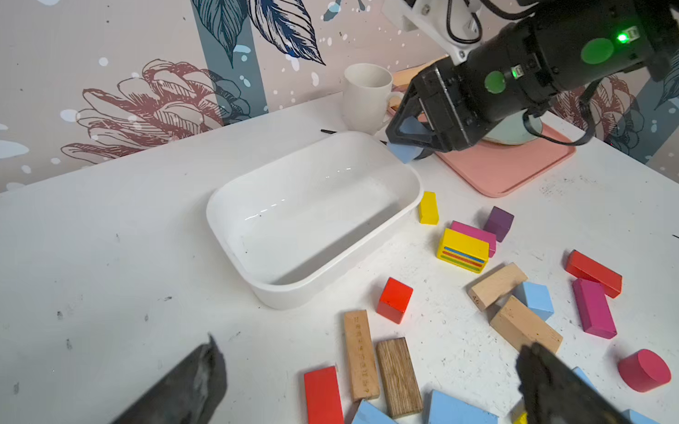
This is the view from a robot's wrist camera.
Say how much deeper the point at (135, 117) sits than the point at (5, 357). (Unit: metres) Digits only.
0.172
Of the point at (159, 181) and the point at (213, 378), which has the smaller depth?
point at (213, 378)
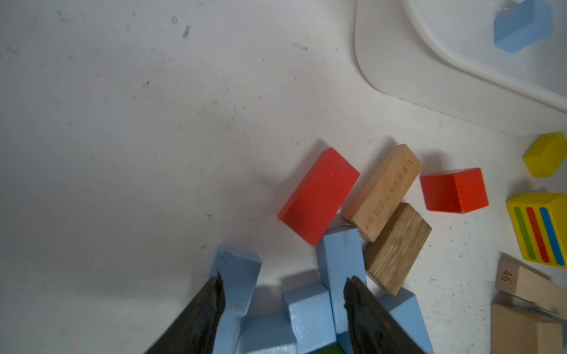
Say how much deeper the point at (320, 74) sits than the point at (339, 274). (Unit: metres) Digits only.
0.028
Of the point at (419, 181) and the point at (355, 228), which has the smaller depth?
point at (355, 228)
